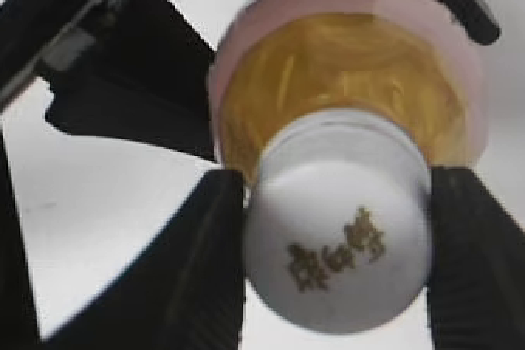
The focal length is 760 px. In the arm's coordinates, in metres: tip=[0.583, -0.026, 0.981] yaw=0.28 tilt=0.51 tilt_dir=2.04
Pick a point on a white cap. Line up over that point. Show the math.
White cap: pixel (336, 242)
Spot straight below the gripper: (339, 227)
Offset right in the image: about 0.000 m
Offset up in the image: about -0.001 m
Image right, in the arm's axes = (cos(yaw), sin(yaw)) = (cos(0.28), sin(0.28)) = (0.961, 0.276)
Image up, in the arm's axes = (-sin(yaw), cos(yaw)) = (-0.276, 0.961)
Move = offset right * image right + offset up * image up = 0.000 * (0.961, 0.276) + (-0.001) * (-0.276, 0.961) = (0.000, -0.001) m
Target = tip + move = (0.583, -0.026) + (0.000, -0.001) = (0.583, -0.027) m
Length of the move = sqrt(0.000^2 + (-0.001)^2) = 0.001 m
Lined up already (within 0.02 m)? 0.001 < 0.02, so yes
